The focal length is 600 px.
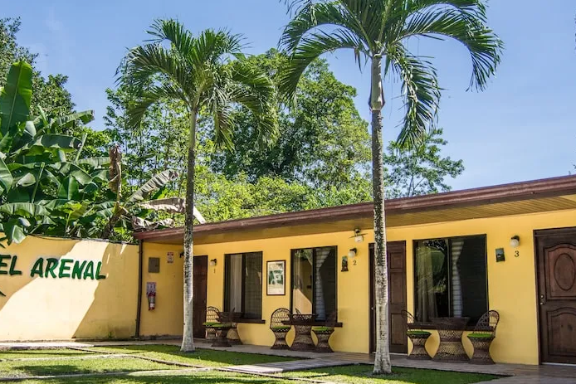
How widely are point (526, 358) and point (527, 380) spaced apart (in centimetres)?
226

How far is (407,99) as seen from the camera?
8670 millimetres

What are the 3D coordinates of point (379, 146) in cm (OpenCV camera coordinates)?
(127, -63, 842)

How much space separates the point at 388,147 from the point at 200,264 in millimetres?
20242

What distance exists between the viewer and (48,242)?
1311 cm

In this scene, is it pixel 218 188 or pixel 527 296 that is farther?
pixel 218 188

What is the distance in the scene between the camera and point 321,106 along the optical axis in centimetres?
3003

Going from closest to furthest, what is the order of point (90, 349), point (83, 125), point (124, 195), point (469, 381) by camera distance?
point (469, 381) < point (90, 349) < point (124, 195) < point (83, 125)

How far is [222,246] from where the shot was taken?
582 inches

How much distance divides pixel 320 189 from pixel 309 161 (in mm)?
1584

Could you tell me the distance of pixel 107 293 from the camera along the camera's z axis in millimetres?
14105

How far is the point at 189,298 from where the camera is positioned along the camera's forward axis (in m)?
11.1

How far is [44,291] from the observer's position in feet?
42.4

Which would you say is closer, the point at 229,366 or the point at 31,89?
the point at 229,366

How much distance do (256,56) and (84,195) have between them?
16.1 meters

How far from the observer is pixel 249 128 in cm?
2885

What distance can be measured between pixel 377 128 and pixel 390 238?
12.3 ft

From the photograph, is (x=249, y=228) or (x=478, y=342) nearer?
(x=478, y=342)

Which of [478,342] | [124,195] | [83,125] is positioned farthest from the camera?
[83,125]

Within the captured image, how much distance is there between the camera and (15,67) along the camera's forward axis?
1296 cm

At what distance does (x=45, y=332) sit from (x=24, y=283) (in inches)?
46.7

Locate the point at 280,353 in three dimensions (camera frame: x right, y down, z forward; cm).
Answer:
(-15, 301, 1117)

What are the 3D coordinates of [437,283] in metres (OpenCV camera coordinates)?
(2.71, 1.66, 11.00)
